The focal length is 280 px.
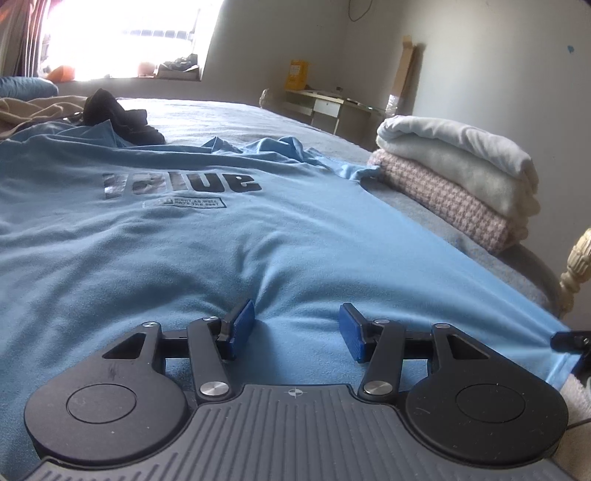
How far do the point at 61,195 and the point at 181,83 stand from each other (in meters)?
2.041

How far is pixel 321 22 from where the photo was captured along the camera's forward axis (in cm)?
184.5

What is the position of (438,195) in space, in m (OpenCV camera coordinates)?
(0.218, -0.076, 0.385)

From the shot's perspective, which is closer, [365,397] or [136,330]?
[365,397]

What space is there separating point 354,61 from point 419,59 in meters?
0.652

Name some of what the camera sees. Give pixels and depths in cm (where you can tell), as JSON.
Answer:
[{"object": "shirt", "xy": [258, 236], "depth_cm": 21.2}, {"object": "bed", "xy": [228, 114]}]

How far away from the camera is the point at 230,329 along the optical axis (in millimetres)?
104

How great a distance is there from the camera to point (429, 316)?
0.533 feet

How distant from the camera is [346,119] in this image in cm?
168.0

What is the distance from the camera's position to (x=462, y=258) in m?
0.242

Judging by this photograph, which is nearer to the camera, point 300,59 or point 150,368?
point 150,368

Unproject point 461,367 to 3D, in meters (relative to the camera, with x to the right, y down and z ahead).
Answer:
(0.047, 0.035, 0.063)

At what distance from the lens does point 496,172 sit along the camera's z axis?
29.5 cm

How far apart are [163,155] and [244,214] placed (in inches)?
5.79

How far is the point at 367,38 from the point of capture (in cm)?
181.1

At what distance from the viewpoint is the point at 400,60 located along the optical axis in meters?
1.559

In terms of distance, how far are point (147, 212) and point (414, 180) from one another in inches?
15.36

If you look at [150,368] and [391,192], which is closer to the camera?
[150,368]
